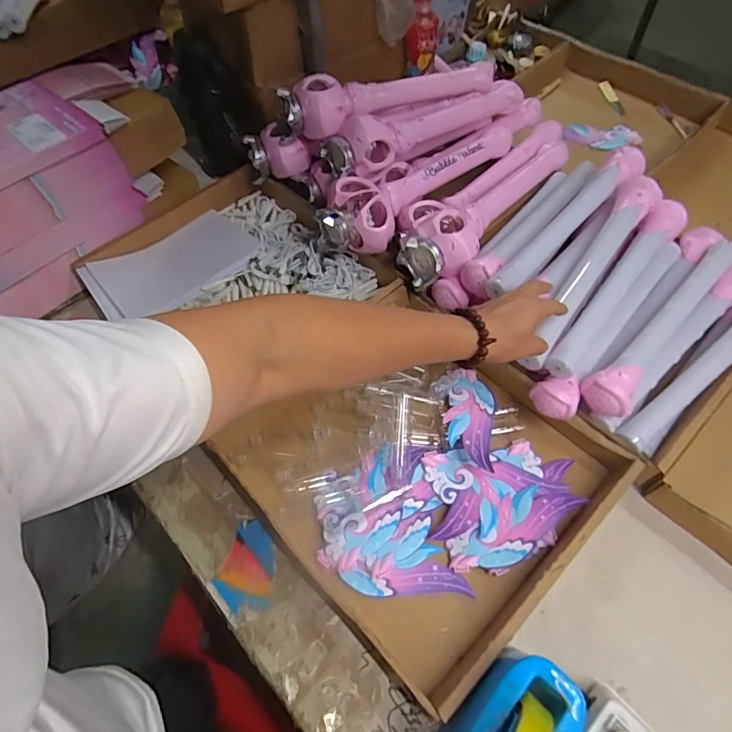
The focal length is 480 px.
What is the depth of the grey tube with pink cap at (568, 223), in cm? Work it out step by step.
Edge pixels: (488, 295), (640, 150)
Real size: about 27.3 cm
Size in the image = sqrt((640 - 488)^2 + (295 - 150)^2) = 210 px
Distance = focal length * real size / size in the image = 480 * 27.3 / 210 = 62.4 cm
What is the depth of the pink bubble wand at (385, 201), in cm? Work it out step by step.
Edge pixels: (343, 247), (496, 127)
Real size: about 30.1 cm
Size in the image = sqrt((496 - 343)^2 + (247 - 127)^2) = 194 px
Distance = focal length * real size / size in the image = 480 * 30.1 / 194 = 74.5 cm
